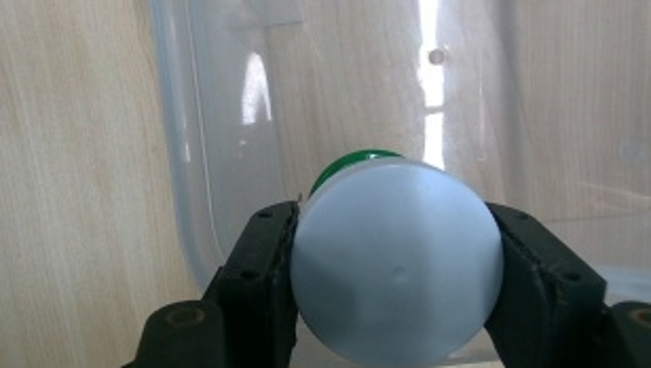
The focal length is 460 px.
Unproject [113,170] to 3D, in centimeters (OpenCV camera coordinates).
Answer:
(-8.9, -0.6, 19.7)

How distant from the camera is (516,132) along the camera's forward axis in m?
0.19

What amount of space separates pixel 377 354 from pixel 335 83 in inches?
4.99

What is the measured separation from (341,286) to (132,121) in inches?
5.69

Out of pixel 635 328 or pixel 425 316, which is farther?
pixel 425 316

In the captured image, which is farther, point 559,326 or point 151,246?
point 151,246

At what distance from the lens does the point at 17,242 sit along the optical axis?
0.20 meters

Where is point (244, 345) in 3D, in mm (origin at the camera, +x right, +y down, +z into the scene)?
(-13, 26, 74)

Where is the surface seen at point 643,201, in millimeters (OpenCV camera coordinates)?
(136, 8, 189)

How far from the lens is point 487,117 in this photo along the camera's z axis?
0.617 ft

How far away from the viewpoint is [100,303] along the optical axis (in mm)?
203

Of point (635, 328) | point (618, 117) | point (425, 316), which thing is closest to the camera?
point (635, 328)

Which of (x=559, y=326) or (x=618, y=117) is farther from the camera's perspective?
(x=618, y=117)

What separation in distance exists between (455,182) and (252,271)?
0.04 meters

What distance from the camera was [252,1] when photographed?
0.617 ft

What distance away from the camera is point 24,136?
19.8 cm

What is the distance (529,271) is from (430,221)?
0.76 inches

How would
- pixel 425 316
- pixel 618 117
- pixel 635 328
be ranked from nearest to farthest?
1. pixel 635 328
2. pixel 425 316
3. pixel 618 117

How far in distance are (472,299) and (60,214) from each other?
7.18 inches

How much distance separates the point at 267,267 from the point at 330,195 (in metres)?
0.02

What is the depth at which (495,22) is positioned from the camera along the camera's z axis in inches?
7.27

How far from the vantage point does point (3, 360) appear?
20.8 cm

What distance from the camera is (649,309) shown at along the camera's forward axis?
6.7 cm
